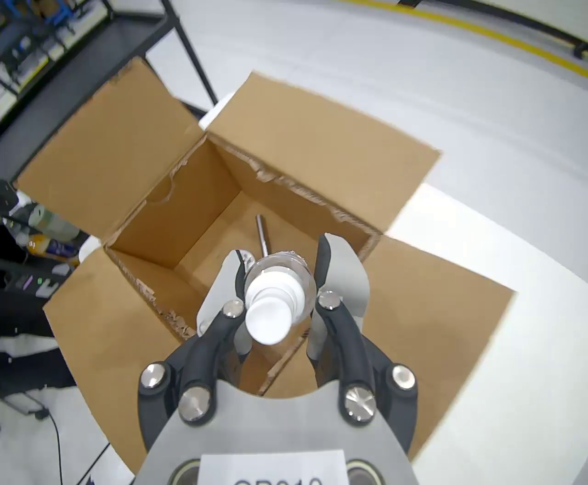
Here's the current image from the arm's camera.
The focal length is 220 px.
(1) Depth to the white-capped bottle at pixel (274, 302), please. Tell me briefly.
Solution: Maybe 7.6 cm.
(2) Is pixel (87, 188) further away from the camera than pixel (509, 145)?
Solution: nope
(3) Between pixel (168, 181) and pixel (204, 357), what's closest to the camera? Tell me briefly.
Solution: Pixel (204, 357) is closer.
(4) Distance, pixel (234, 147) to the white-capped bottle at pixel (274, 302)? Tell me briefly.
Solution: I get 29.6 cm.
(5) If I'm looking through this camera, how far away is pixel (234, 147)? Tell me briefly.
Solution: It's roughly 31.6 cm from the lens.
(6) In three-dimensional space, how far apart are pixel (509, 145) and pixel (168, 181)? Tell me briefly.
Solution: approx 157.4 cm
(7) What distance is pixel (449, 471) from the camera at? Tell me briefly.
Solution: It's 28.1 cm away.
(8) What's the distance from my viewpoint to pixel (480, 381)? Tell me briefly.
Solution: Somewhere near 30.6 cm.
